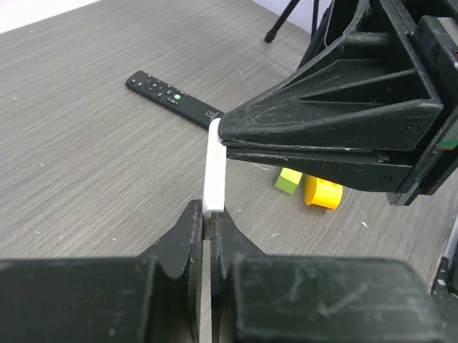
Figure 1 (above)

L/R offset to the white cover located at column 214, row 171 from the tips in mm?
right 4 mm

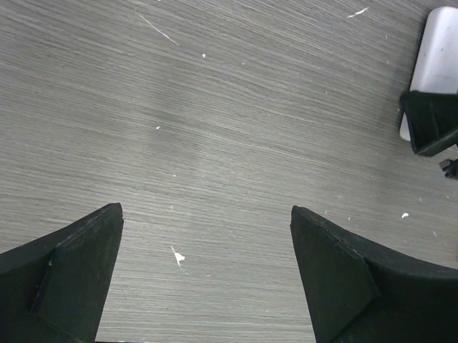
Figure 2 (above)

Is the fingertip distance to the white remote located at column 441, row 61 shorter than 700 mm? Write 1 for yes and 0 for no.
1

